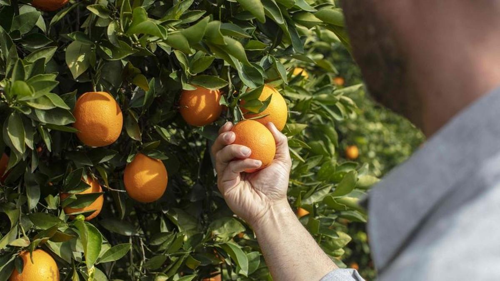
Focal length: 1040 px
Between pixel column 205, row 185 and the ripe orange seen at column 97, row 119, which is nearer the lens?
the ripe orange seen at column 97, row 119
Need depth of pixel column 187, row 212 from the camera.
approx. 1.80 metres
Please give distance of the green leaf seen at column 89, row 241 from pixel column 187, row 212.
approx. 0.24 metres
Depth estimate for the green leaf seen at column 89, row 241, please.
approx. 1.60 metres
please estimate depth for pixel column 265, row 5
approx. 1.66 metres
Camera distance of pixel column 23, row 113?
approx. 1.56 metres
